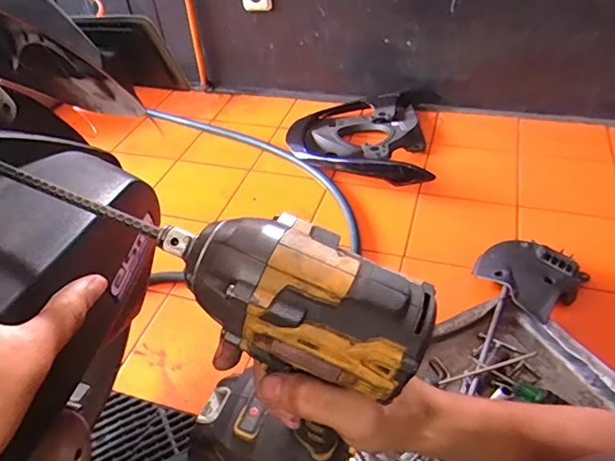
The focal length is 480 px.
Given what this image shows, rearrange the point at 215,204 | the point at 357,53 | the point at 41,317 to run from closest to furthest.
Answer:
the point at 41,317 → the point at 215,204 → the point at 357,53

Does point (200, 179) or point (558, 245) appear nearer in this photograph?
point (558, 245)

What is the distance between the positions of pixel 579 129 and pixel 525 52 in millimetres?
255

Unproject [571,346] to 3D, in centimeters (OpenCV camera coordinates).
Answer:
(37.8, 16.6, 70.1)

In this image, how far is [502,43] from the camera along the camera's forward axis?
1.203 m

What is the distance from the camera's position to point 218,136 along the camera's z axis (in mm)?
1243

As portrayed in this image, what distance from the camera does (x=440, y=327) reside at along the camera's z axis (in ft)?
2.506

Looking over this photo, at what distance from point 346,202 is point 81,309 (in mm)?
804

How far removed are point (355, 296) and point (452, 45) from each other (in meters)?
1.285

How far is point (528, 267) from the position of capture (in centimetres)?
78.5

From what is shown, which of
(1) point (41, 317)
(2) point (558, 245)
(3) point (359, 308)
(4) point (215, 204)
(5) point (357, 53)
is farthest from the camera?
(5) point (357, 53)

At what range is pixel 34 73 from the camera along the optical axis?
56.8 centimetres

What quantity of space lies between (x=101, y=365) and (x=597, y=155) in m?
1.079

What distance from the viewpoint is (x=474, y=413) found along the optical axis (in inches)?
11.94

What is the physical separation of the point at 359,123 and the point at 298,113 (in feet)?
0.648

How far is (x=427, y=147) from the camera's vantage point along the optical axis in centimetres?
115.4

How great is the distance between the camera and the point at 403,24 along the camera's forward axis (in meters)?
1.172

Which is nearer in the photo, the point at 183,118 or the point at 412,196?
the point at 412,196

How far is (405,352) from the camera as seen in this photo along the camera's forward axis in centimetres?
20.2

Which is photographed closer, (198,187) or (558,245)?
(558,245)

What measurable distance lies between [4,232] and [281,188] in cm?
84.3

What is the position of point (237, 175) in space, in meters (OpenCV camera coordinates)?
(-0.166, -0.130, 1.133)

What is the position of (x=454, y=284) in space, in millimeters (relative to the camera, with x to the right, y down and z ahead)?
(266, 98, 884)
